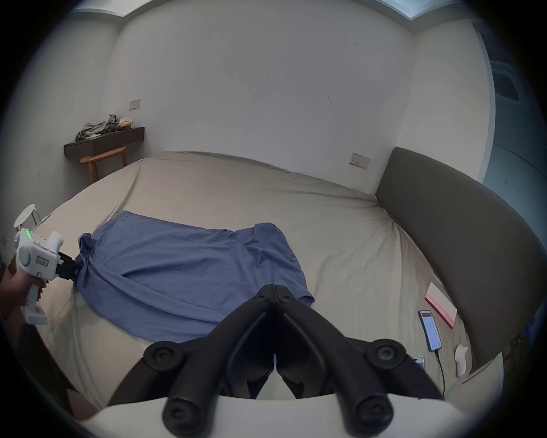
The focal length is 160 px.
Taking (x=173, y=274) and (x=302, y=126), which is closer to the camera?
(x=173, y=274)

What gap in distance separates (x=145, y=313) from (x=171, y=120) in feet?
4.963

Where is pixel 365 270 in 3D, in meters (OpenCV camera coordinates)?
(0.315, 0.175, 0.480)

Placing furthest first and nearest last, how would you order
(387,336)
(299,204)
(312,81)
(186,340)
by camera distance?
(312,81) > (299,204) > (387,336) > (186,340)

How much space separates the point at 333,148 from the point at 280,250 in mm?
1049

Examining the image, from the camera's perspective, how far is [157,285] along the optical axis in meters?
0.296

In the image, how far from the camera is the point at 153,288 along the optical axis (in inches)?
11.30

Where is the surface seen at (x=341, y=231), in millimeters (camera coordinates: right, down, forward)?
(294, 50, 662)

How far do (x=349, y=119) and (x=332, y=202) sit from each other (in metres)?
0.720

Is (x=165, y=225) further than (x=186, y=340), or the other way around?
(x=165, y=225)

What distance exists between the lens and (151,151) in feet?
4.072

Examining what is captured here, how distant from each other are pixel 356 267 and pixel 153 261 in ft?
2.021

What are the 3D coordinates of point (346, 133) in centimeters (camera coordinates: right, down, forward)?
(57.2, -67.1, 107.1)

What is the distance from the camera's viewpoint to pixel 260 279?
1.270 ft

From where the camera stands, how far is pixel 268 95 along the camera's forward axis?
0.974 meters

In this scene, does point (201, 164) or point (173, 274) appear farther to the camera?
point (201, 164)

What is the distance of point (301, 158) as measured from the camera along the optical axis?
1.219m

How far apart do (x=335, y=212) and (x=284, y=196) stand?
27.8 centimetres

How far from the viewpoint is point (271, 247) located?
0.458m

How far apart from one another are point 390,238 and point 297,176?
779 millimetres

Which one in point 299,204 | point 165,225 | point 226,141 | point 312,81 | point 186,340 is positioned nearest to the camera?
point 186,340

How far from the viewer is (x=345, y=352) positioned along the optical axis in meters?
0.044

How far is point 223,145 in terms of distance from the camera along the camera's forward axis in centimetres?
120.6
